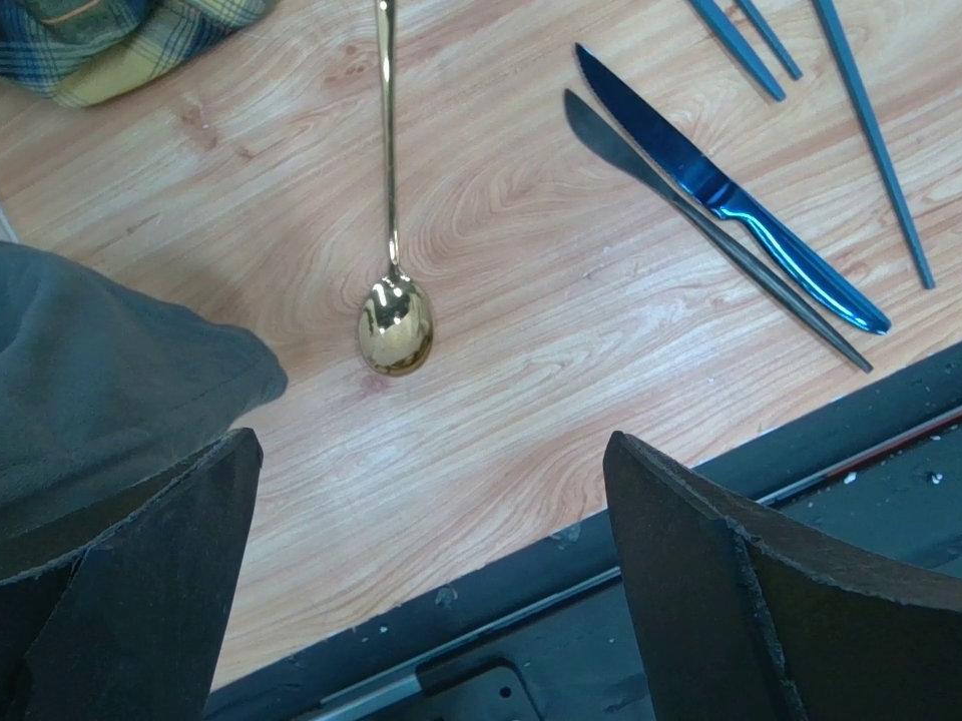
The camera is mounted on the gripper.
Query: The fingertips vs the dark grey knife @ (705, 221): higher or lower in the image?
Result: Lower
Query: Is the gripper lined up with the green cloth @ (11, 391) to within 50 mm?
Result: No
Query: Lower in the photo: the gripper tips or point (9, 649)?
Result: Point (9, 649)
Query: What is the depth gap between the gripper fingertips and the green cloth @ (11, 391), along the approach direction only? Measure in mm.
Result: 13 mm
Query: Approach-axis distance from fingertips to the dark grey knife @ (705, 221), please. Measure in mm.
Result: 193 mm
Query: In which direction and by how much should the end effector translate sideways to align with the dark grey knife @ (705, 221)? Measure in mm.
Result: Right 139 mm
